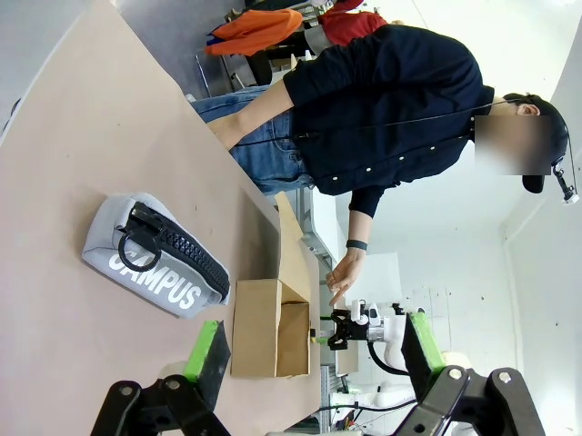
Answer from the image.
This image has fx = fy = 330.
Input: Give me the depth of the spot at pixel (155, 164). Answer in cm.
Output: Approx. 42.9 cm
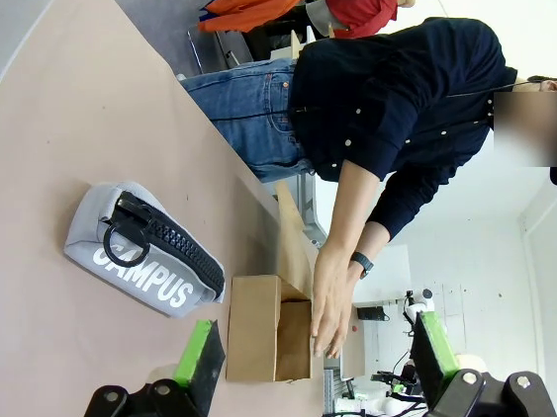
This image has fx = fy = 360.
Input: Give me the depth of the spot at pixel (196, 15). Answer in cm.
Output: Approx. 200.4 cm
